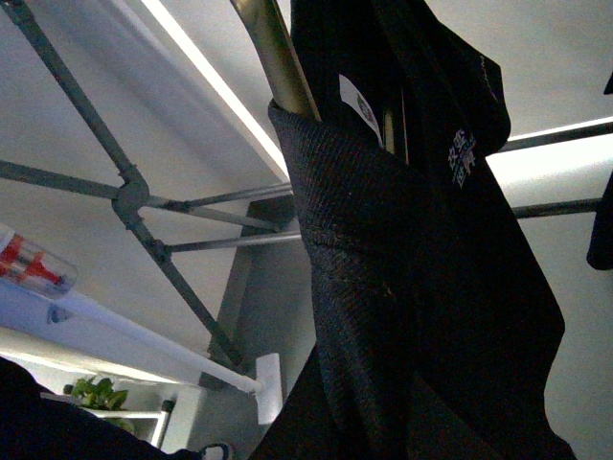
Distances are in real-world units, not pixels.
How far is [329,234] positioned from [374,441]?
0.034 m

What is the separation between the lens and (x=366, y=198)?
6.3cm

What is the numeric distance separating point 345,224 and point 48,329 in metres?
1.219

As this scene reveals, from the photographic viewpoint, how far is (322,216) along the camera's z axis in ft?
0.212

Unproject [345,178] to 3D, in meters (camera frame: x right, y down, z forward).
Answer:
(0.006, -0.009, 0.063)

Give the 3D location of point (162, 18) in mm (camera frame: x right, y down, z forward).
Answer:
(-467, -696, 1218)

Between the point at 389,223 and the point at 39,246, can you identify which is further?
the point at 39,246

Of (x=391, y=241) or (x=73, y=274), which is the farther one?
(x=73, y=274)

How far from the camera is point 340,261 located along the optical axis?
6.3 centimetres

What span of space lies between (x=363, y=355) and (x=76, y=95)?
4.037 ft

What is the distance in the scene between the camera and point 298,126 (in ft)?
0.217

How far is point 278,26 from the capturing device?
0.246 feet

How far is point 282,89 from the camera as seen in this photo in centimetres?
7.5

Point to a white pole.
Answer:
(146, 333)

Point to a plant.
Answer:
[97,392]

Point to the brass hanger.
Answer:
(278, 57)

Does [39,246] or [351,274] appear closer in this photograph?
[351,274]

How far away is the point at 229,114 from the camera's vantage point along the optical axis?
1.516m

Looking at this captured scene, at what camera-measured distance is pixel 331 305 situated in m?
0.064
